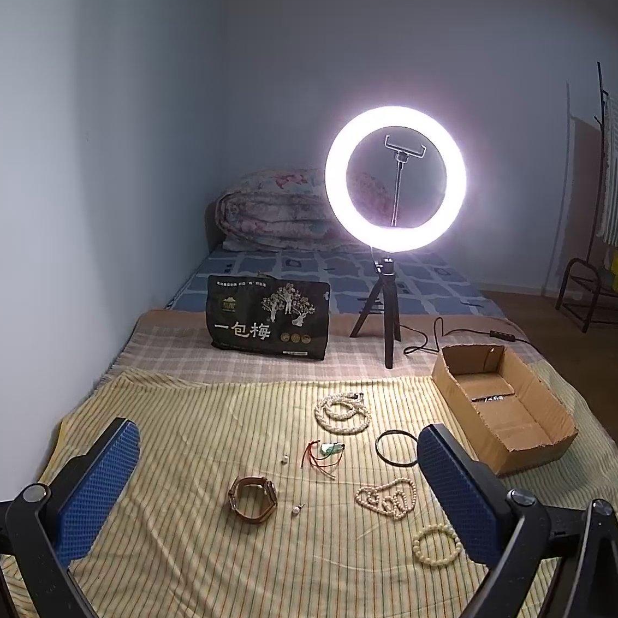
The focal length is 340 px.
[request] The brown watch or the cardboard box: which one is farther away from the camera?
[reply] cardboard box
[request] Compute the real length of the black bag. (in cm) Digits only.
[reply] 24.1
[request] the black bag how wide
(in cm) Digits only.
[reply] 14.6
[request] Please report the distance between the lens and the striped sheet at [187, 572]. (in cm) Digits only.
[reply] 27.9
